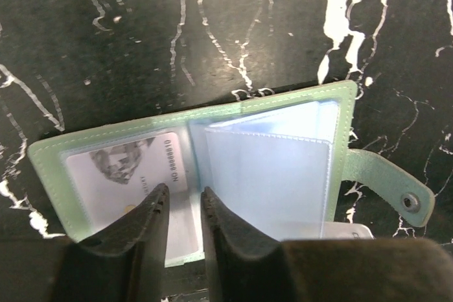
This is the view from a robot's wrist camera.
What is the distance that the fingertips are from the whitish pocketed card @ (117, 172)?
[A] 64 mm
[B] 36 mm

[B]

